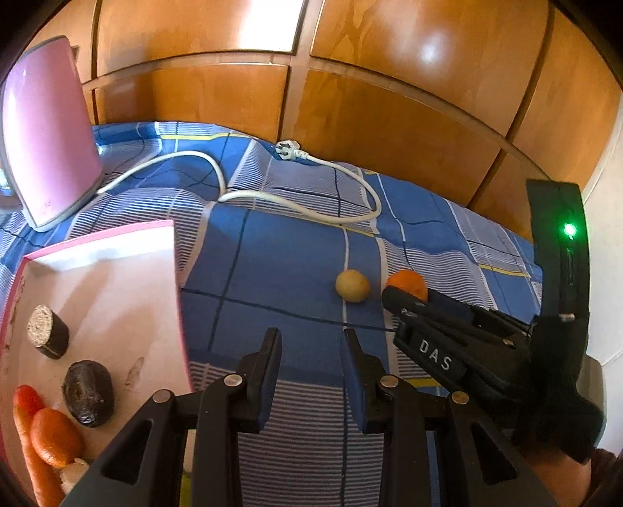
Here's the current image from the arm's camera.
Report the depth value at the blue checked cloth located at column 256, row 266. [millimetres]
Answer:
194 millimetres.
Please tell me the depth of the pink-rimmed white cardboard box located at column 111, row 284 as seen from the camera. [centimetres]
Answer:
14.6 centimetres.
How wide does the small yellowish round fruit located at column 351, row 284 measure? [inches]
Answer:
1.1 inches.
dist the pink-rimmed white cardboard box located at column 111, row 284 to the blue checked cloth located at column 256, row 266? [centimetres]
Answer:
12.8 centimetres.
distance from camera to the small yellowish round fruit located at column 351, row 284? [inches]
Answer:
7.3 inches.
